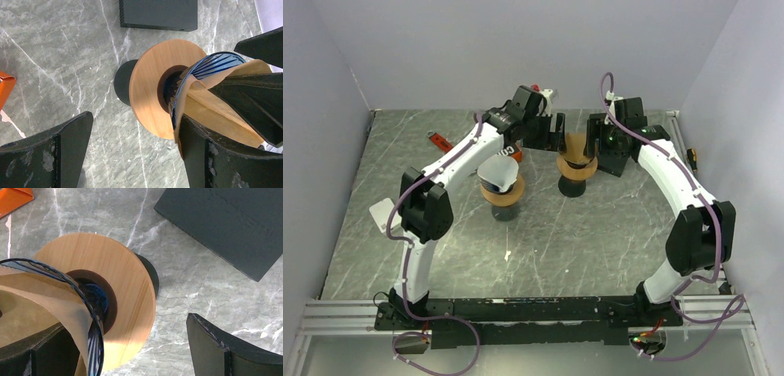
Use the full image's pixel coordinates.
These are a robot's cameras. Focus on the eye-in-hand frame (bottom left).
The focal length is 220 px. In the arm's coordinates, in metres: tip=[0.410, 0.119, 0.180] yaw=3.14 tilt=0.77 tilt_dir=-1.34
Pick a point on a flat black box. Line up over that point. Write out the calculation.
Flat black box: at (236, 217)
Where the gripper would land: (144, 309)
Error right in the image ≈ 0.084 m
Error up in the image ≈ 0.089 m
Image right, in the arm's axes = (cos(yaw), sin(yaw)) = (cos(3.14), sin(3.14)) = (-1.000, 0.002)
Image up, in the arm's axes = (-sin(yaw), cos(yaw)) = (-0.002, -1.000)
Move = error right × image right + error up × image up = 0.084 × (-1.000, 0.002) + 0.089 × (-0.002, -1.000) = (-0.084, -0.089) m
Target = tip + move = (0.410, 0.119) + (-0.084, -0.089) = (0.326, 0.030) m
Length of the move = √((-0.084)² + (-0.089)²) = 0.122 m
Lined up before moving (within 0.02 m)? 0.122 ≥ 0.02, so no
